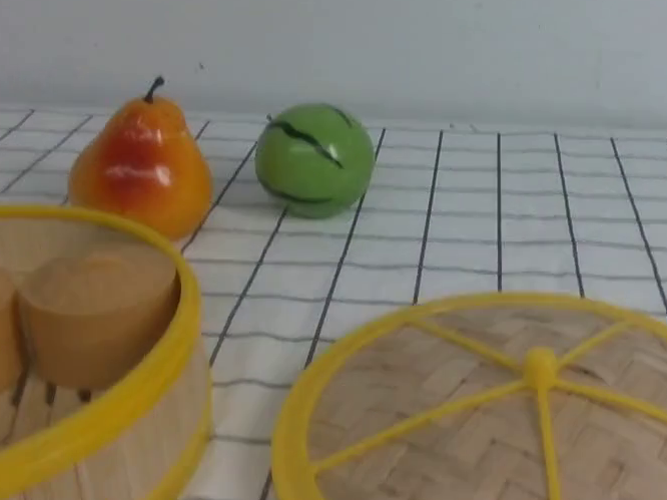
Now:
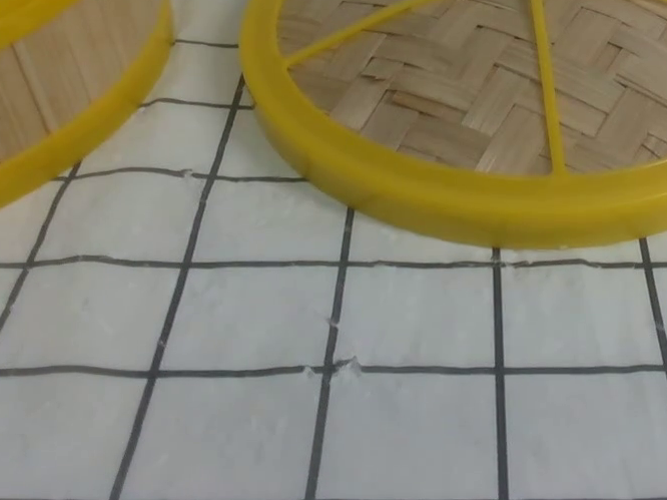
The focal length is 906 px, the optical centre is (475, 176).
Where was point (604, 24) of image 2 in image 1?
[606, 440]
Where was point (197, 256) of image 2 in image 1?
out of view
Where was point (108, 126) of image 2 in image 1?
out of view
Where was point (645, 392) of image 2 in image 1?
out of view
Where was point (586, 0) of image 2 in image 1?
[590, 415]
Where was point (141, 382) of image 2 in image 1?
out of view
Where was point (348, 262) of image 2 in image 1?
out of view
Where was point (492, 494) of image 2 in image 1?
out of view
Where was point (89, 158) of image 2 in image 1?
out of view
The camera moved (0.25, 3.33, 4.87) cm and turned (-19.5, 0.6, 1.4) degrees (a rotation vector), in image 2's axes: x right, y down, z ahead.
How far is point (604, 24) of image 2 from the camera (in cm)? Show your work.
In image 1: (606, 440)
Lens distortion: small
With the camera's turn undone = (606, 440) rotated by (19.5, -0.6, -1.4) degrees = (594, 121)
Disparity in y = 121 - 24 = 97 px
Pixels from centre = 121 - 176 = -55 px
Depth = (focal length * move down - pixels from centre * move ahead) / disparity = (906 * 3.33 - (-55) * 4.87) / 97 = (3016.98 - (-267.85)) / 97 = 3284.83 / 97 = 33.9 cm
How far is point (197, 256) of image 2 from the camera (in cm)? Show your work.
In image 1: out of view, so can't triangulate
Depth ~ 29.9 cm
